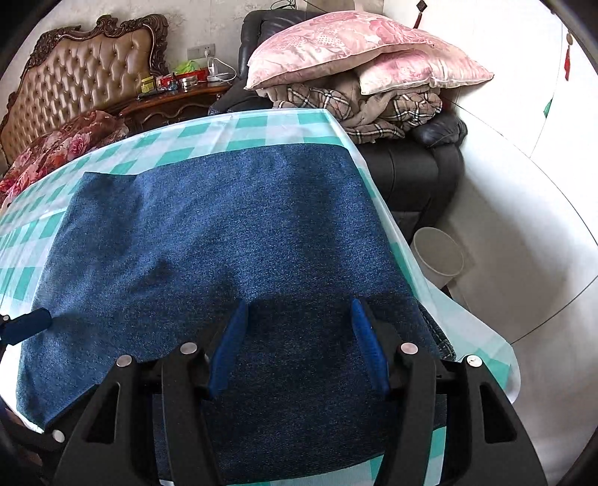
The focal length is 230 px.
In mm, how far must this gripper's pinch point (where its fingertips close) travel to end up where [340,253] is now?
40

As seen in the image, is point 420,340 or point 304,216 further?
point 304,216

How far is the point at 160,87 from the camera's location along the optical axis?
2.763ft

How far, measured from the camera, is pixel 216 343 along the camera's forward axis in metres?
0.077

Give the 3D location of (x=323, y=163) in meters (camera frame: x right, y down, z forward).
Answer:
(0.018, -0.064, 0.166)

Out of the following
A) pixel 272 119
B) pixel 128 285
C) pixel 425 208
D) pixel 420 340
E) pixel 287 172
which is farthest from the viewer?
pixel 425 208

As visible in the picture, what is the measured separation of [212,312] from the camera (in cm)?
11.5

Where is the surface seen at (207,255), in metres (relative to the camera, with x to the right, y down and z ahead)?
(-0.058, 0.005, 0.137)

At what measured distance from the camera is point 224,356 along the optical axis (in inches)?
3.03

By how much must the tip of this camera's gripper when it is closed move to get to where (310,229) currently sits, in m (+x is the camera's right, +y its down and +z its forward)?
(0.005, -0.047, 0.010)

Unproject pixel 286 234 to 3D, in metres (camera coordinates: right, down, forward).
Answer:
(-0.009, -0.008, 0.137)

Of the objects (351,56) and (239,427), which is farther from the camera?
(351,56)

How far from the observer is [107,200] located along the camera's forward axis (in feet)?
0.565

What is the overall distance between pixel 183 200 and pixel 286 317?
0.126 metres

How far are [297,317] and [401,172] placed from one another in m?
0.663

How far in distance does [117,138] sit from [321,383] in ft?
4.288

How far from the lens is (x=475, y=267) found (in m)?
0.695

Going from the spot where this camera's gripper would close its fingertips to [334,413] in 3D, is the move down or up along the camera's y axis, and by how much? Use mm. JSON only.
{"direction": "down", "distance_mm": 37}

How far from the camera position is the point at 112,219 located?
0.160m

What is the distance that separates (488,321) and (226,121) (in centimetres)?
101.0

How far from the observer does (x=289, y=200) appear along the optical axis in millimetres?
150

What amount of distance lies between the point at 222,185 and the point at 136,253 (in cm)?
8.6

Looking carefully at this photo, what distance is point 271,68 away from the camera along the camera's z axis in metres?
0.467

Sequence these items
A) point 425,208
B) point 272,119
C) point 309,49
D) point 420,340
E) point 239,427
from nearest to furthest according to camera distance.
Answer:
point 239,427
point 420,340
point 272,119
point 309,49
point 425,208

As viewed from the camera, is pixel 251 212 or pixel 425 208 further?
pixel 425 208

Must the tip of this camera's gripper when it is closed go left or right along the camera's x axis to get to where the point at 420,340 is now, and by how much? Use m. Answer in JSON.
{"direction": "right", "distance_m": 0.060}
